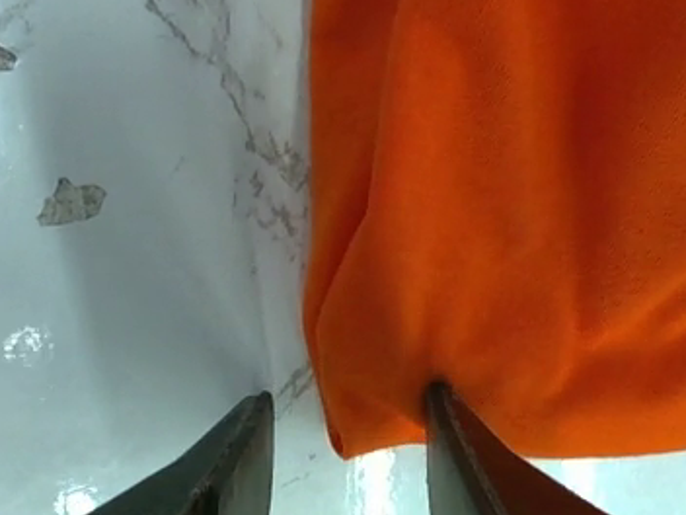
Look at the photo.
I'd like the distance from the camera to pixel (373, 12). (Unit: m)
It's roughly 0.123 meters from the lens.
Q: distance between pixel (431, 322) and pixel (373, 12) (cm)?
I get 5.5 centimeters.
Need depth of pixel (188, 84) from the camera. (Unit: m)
Somewhere near 0.123 meters.
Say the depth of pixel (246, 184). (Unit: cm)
It's about 13.2 centimeters away.
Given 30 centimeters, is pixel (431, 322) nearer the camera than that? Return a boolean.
True
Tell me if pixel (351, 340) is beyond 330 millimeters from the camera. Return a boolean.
False
